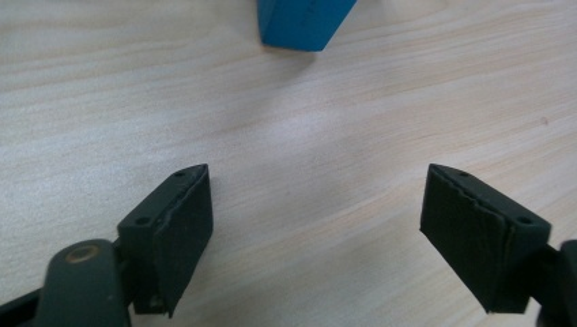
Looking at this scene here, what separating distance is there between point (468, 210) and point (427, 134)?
7.8 centimetres

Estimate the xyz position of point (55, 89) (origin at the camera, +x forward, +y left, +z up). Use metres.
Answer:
(0.097, 0.078, 0.025)

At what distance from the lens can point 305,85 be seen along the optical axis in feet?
0.426

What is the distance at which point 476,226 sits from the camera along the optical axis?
74 millimetres

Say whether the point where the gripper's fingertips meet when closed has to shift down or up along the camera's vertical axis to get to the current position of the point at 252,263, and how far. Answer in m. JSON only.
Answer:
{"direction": "down", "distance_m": 0.028}

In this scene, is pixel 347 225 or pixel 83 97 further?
pixel 347 225

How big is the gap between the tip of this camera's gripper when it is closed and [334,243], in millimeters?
25

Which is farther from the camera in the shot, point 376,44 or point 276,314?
point 376,44

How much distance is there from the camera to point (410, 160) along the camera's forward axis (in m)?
0.139

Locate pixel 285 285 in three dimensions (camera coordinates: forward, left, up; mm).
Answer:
(107, 1, -44)

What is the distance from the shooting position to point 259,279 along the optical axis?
10.4 cm

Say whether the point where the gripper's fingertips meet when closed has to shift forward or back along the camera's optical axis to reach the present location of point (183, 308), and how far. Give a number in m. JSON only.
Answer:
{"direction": "back", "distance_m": 0.019}

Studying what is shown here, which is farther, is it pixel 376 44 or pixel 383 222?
pixel 376 44

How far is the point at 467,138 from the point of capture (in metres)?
0.155

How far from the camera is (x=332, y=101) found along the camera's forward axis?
133 millimetres

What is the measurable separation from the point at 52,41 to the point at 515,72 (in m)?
0.237

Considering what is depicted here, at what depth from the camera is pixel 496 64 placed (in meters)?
0.178

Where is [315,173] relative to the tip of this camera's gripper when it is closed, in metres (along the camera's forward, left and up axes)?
(0.008, -0.001, 0.003)

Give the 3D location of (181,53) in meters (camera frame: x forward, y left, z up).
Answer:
(0.115, 0.042, 0.043)

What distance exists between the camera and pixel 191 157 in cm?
10.7

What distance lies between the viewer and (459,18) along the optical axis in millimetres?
177

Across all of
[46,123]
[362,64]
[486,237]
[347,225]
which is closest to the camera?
[486,237]

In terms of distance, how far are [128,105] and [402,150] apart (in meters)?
0.116

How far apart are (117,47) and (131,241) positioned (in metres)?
0.081

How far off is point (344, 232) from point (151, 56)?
10.1 centimetres

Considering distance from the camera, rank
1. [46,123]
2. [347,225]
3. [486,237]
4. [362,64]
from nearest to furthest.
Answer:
[486,237], [46,123], [347,225], [362,64]
